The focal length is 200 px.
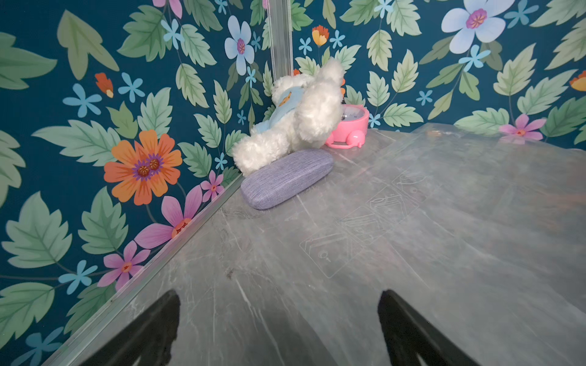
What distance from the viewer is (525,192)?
27.6cm

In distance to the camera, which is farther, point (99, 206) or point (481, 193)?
point (481, 193)

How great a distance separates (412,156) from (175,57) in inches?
16.23

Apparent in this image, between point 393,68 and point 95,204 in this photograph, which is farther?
point 393,68

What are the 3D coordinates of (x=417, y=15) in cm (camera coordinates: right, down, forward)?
(23.9, -28.2, 36.2)

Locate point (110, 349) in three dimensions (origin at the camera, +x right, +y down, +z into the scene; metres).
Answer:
(-0.054, 0.049, 0.064)

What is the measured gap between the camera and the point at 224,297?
0.691 feet

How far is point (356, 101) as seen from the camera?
19.19 inches

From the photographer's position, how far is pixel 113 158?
0.249 m

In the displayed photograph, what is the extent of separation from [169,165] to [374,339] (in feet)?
1.074

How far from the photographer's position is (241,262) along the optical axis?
0.787 ft

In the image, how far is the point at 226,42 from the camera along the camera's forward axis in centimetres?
36.6

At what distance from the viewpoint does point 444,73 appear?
0.385 m

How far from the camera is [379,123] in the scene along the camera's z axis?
0.484 m

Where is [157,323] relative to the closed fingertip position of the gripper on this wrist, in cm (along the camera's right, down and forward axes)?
(-4.9, 0.0, -1.6)

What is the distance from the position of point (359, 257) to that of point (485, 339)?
107mm

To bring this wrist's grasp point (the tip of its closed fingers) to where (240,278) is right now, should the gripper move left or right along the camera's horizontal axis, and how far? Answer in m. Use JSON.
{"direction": "left", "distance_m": 0.047}

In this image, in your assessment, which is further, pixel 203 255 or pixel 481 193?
pixel 481 193

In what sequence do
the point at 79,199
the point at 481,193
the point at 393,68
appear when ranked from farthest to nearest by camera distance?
1. the point at 393,68
2. the point at 481,193
3. the point at 79,199

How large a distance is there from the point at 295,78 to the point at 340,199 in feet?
0.944

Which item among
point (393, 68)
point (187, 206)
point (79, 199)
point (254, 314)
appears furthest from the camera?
point (393, 68)

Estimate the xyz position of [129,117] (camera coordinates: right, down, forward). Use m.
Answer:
(-0.193, -0.079, 0.256)

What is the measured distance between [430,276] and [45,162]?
39.6cm

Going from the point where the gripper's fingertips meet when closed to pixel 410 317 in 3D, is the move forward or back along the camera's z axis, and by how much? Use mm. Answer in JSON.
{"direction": "back", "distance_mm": 19}

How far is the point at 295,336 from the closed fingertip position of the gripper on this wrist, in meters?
0.111

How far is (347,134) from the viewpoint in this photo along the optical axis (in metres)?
0.412

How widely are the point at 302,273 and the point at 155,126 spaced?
26.9 centimetres
